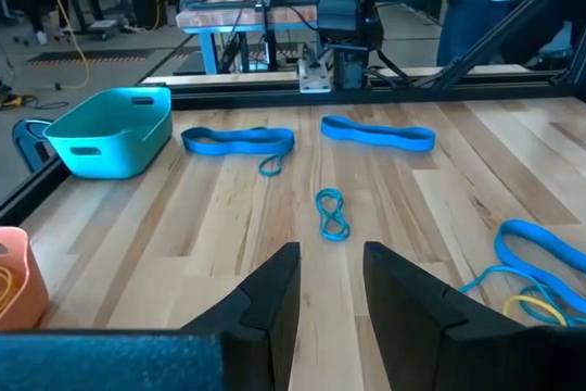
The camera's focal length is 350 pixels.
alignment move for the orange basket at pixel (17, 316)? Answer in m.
Adjust 0.197 meters to the left and 0.095 meters down.
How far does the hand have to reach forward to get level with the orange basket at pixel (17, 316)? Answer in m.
Roughly 0.090 meters ahead of the tips.
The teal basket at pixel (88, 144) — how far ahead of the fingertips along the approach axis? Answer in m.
About 0.269 meters along the axis.
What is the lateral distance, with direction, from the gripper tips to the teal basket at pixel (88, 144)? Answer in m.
Close to 0.240 meters to the left.
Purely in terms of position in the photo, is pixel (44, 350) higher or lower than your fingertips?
In the photo, pixel (44, 350) appears lower than the fingertips.
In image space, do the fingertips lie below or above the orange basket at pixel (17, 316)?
The fingertips appear above the orange basket at pixel (17, 316) in the frame.
